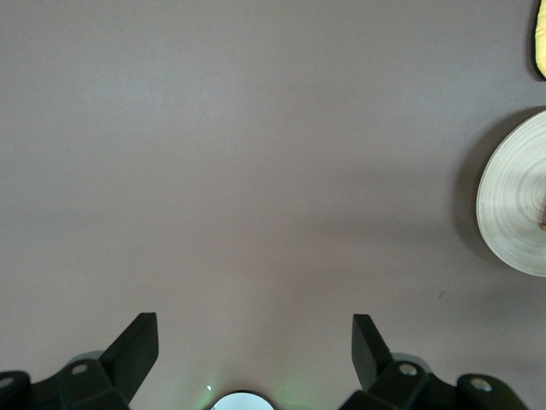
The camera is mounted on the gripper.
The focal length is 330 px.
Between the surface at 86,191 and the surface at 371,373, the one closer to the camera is the surface at 371,373.
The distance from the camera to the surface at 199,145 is 58.6 cm.
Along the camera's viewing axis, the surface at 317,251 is 63.0 cm out.
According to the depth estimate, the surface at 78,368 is 10.6 cm from the camera.
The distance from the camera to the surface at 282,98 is 56.5 cm.
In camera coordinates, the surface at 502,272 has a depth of 63.5 cm.
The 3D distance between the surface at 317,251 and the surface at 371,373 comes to 51.4 cm.
